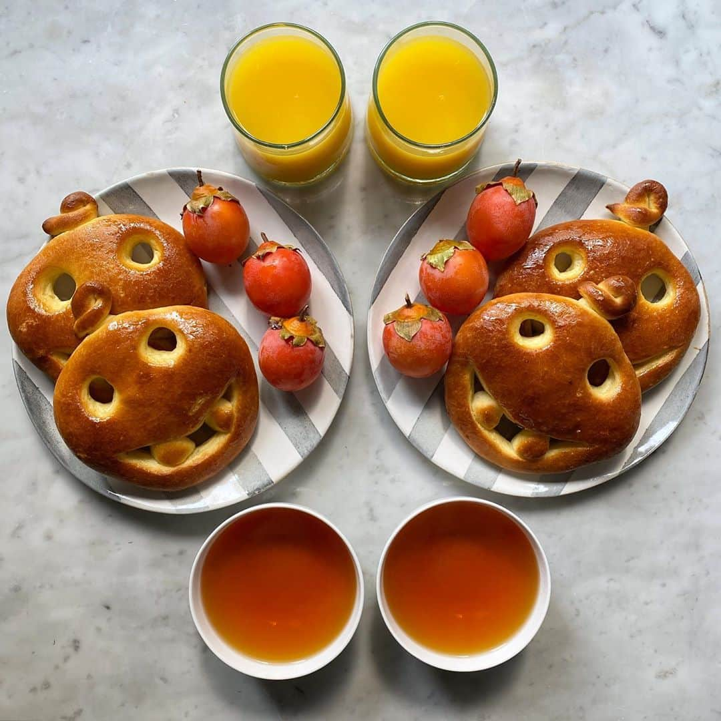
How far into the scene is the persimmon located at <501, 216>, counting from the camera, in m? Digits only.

0.630

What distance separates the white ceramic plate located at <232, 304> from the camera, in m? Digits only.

0.675

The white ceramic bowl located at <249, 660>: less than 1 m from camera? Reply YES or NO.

YES.

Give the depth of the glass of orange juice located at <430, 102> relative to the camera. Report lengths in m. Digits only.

0.631

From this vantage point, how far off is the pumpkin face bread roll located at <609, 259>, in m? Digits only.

0.641

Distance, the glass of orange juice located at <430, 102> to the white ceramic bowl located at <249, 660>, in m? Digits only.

0.388

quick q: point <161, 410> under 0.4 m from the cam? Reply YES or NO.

NO.

